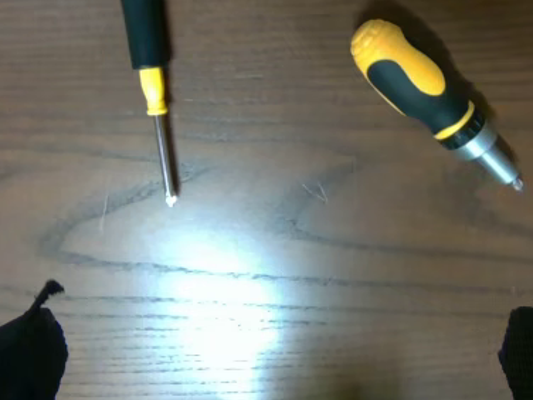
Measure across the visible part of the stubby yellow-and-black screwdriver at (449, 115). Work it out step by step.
Real size ≈ 11.7 cm
Edges: (356, 31), (522, 182)
Size in pixels = √((522 - 356)² + (182 - 31)²) = 224 px
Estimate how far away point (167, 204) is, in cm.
26.0
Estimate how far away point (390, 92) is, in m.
0.216
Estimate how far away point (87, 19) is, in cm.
24.1
